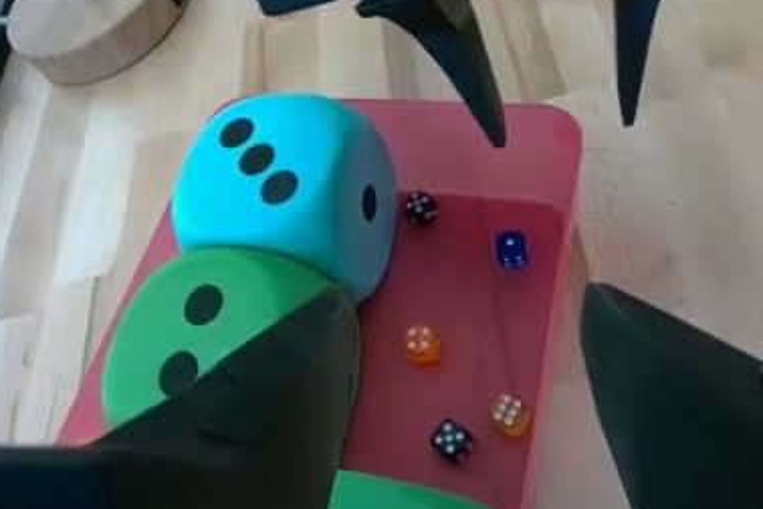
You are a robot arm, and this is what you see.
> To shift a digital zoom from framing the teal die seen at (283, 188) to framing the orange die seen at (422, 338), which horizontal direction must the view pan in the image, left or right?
right
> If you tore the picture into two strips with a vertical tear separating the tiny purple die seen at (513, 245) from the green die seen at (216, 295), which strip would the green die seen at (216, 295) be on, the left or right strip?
left
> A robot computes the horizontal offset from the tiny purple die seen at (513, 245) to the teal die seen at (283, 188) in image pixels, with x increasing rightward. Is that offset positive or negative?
negative
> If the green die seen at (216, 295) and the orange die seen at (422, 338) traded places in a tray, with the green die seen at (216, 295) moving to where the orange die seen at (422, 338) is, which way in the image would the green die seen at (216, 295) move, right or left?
right
